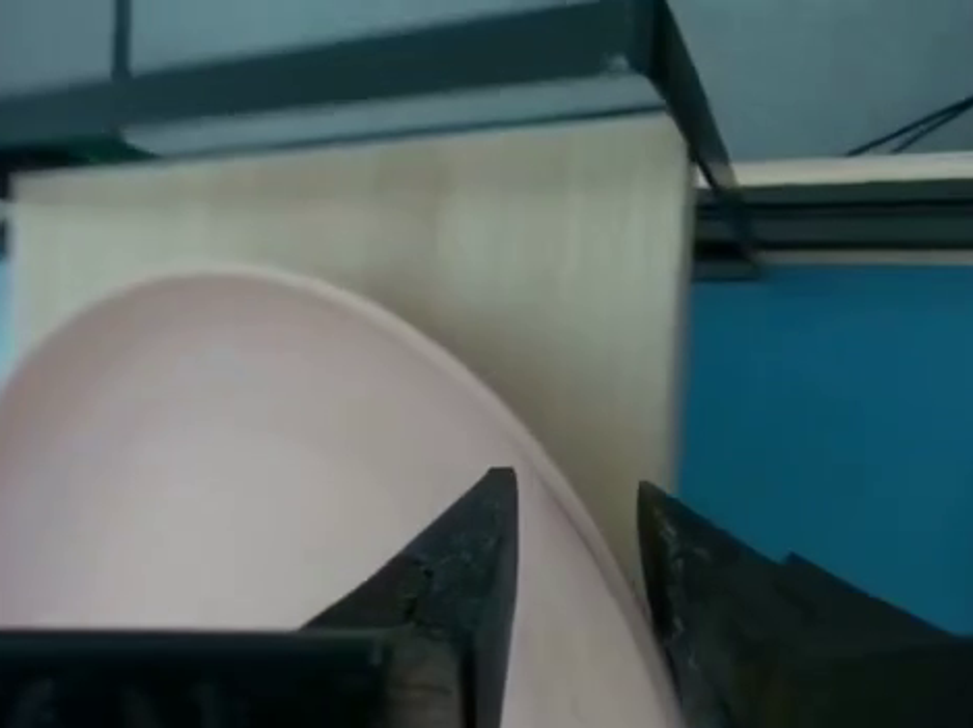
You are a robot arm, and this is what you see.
The distance separating the pink plate at (235, 432) from the fingertips is 8.9 cm.
